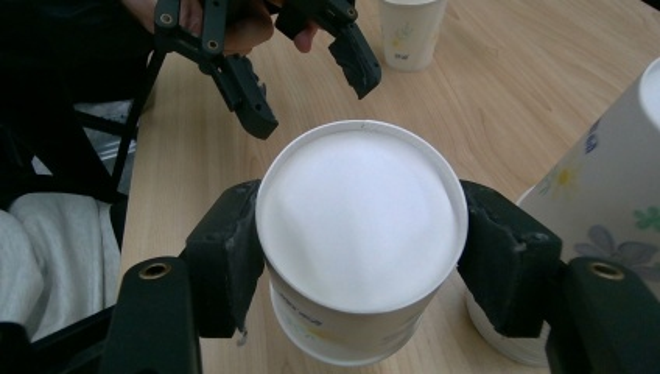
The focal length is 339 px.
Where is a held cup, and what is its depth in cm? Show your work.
Pixel: (361, 234)
Opposite edges: (262, 181), (434, 290)
Size in pixels = √((434 - 262)² + (290 - 181)²) = 204 px
True size ≈ 4.5 cm
Depth = focal length · true size / size in pixels = 339 · 4.5 / 204 = 7.5 cm
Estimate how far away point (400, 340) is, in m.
0.093
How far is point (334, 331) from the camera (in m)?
0.078
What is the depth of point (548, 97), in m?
0.324
